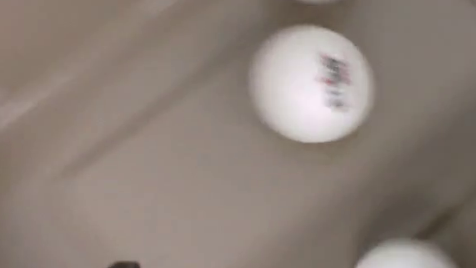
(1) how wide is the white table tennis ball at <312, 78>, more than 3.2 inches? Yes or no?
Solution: No
